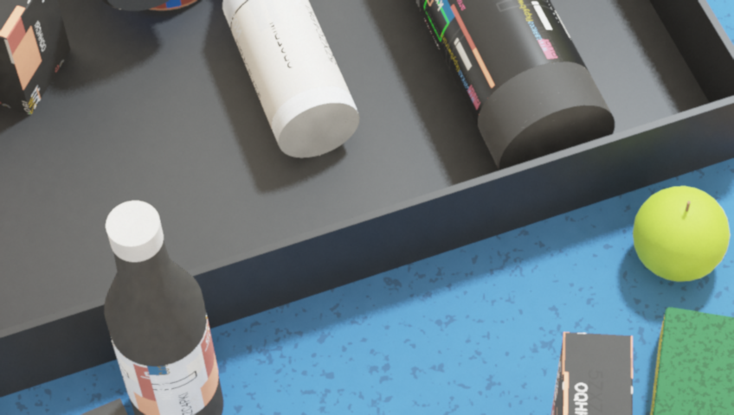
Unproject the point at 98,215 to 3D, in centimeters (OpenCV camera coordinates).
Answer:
(-19.3, 0.6, 125.3)

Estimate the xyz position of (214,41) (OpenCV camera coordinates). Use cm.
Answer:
(-11.7, -12.7, 133.6)

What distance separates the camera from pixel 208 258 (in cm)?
123.2

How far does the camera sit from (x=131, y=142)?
4.222 ft

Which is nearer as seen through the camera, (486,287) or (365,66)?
(486,287)

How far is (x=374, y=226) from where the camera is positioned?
1171 millimetres

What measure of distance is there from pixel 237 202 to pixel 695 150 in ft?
1.079

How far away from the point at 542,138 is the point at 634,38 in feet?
0.548

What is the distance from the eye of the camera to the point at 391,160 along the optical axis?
4.177 ft

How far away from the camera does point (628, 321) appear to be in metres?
1.201

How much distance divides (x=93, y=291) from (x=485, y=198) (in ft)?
0.921

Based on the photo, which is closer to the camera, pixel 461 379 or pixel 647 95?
pixel 461 379

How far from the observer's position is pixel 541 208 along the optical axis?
4.041 feet

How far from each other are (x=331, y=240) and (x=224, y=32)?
0.249 m

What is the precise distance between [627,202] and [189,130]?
0.325 meters

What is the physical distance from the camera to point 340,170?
4.164 feet

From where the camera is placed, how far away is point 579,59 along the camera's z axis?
123.1 cm

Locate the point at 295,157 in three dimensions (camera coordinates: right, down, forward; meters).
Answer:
(-0.052, -0.036, 1.276)

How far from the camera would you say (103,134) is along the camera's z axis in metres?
1.291

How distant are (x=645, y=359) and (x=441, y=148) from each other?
21.9 centimetres

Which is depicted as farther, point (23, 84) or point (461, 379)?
point (23, 84)
